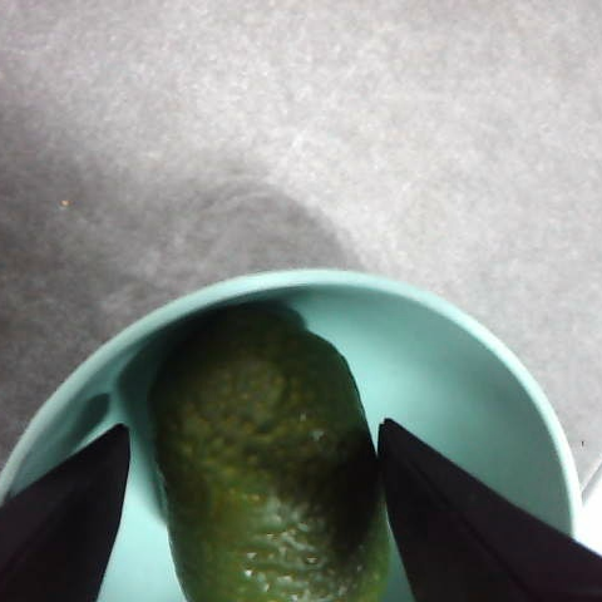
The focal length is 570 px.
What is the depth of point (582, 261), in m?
0.183
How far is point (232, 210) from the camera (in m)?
0.159
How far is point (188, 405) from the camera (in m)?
0.110
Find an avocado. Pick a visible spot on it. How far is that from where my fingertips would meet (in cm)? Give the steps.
Where the fingertips would meet: pixel (261, 438), depth ≈ 12.3 cm
Avocado: pixel (266, 463), depth ≈ 10.2 cm
Forward = object depth - fingertip depth = 10.2 - 12.3 = -2.1 cm
Right of the fingertips ≈ 0.1 cm
Down from the fingertips ≈ -0.1 cm
Distance = √(forward² + right² + down²) = √((-2.1)² + 0.1² + (-0.1)²) = 2.1 cm
